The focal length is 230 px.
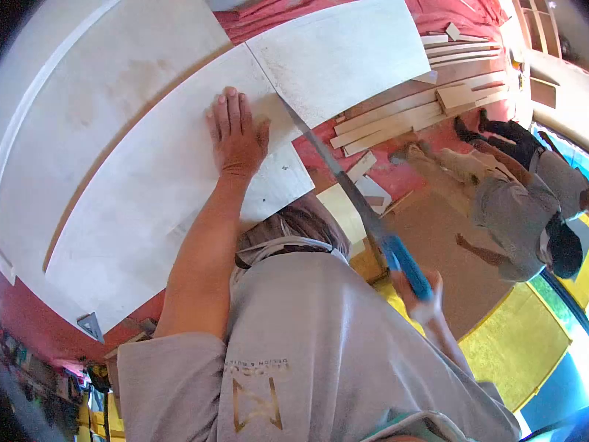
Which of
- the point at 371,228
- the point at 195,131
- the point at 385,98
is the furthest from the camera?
the point at 371,228

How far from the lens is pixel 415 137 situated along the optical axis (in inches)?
57.07

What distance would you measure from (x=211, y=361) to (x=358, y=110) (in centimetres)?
149.4

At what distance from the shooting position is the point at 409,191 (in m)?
1.746

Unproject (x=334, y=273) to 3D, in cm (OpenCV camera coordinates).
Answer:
(6.4, 8.4, 35.5)

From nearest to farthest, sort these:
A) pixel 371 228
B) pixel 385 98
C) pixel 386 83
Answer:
1. pixel 386 83
2. pixel 385 98
3. pixel 371 228

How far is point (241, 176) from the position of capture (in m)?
0.458

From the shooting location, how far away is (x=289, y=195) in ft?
1.929

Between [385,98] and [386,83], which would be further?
[385,98]

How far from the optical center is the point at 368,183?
163.5 cm

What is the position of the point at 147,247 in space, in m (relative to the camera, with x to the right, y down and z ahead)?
(-0.402, 0.069, 0.520)

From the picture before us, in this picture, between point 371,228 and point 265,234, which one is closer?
point 265,234

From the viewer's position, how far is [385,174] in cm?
161.9

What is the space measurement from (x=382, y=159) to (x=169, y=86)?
1510 millimetres

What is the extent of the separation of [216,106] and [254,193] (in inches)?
9.41

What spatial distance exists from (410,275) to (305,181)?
0.358 m

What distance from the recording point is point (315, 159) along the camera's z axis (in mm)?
1421

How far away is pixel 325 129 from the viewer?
130.9cm

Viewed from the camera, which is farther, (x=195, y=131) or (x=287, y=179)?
(x=287, y=179)

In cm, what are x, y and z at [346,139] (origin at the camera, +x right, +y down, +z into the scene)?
(33.1, -53.0, 137.0)

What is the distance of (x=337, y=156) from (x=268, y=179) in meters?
1.002

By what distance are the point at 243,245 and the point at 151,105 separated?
0.408 metres

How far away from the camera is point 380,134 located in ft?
4.691
